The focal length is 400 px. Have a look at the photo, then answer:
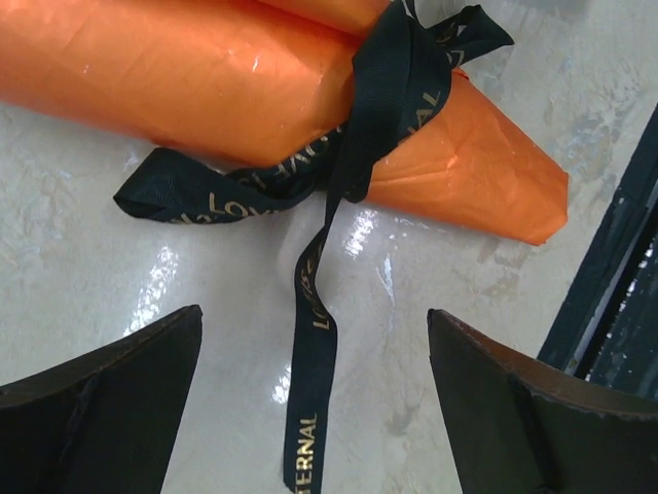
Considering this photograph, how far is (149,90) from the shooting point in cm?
13.7

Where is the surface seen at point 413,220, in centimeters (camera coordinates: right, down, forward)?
(4.5, -1.7, 23.1)

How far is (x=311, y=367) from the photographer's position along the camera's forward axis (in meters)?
0.23

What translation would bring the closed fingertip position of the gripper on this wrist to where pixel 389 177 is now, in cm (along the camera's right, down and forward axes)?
(3.2, -5.6, 2.9)

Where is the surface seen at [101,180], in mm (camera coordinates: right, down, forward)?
(-116, -34, 196)

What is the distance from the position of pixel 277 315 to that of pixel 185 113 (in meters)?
0.12

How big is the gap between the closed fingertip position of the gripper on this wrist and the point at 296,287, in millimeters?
72

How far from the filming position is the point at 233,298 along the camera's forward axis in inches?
8.50

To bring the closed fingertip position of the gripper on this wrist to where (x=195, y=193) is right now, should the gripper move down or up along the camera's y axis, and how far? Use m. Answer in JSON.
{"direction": "up", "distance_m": 0.048}

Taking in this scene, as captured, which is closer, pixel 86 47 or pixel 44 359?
pixel 86 47

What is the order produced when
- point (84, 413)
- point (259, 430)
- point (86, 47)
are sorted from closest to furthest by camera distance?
1. point (84, 413)
2. point (86, 47)
3. point (259, 430)

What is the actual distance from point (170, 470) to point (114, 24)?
21.7 centimetres

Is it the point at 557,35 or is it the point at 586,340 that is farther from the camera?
the point at 586,340

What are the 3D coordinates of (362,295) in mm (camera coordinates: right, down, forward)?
(15, 26, 231)

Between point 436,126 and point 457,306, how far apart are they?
11.6 cm

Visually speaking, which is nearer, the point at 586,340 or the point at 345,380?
the point at 345,380

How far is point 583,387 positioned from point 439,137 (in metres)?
0.12

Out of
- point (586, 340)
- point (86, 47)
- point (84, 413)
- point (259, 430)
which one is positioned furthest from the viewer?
point (586, 340)

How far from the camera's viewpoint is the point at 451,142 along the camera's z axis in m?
0.18

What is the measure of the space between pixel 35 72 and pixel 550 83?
0.26 m

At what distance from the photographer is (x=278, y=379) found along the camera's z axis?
0.23m

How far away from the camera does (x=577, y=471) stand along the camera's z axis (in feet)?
0.20

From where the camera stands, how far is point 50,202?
7.59 inches

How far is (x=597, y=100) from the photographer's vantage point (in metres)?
0.25

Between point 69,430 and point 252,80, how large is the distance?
0.12 meters

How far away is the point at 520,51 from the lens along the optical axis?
0.23 metres

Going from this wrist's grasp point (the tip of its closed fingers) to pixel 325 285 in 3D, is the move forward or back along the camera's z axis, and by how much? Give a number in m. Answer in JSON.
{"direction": "forward", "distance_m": 0.077}
